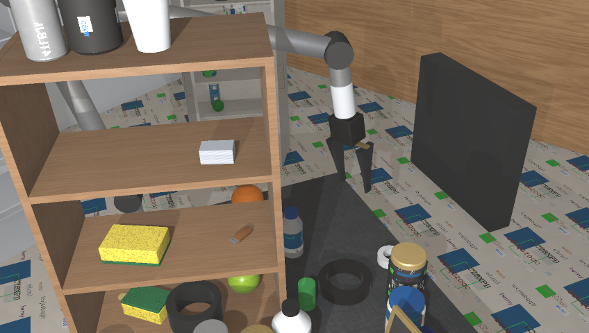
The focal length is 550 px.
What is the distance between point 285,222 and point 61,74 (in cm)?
60.7

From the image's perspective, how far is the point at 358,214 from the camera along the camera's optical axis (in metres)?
1.346

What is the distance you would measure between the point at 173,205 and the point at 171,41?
1.935m

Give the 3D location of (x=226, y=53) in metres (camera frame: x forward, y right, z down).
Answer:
(0.730, -0.091, -0.150)

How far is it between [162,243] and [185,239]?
58 mm

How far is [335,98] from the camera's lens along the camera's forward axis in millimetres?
1114

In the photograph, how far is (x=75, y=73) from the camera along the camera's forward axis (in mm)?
696

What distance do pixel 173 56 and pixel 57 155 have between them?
11.74 inches

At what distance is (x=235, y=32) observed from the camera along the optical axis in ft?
2.623

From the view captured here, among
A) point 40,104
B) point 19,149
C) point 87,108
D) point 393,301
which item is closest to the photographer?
point 19,149

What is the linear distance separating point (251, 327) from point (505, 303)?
57.28 inches

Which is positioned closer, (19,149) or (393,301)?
(19,149)

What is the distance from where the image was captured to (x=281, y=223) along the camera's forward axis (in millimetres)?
868

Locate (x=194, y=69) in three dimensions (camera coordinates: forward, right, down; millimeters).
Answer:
(712, -130, -127)

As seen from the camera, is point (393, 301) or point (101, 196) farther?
point (393, 301)

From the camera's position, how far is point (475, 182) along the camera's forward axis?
239.9 centimetres

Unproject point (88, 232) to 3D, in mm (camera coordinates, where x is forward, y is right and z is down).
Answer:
(1010, -379, 121)

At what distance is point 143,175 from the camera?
82.6cm

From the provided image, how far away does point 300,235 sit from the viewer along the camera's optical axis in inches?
47.15

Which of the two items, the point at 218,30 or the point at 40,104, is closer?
the point at 218,30

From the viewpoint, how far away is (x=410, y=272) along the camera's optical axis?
3.314 ft

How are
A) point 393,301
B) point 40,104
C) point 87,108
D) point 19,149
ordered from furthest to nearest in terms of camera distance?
point 87,108 → point 393,301 → point 40,104 → point 19,149

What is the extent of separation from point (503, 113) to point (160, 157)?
5.354ft
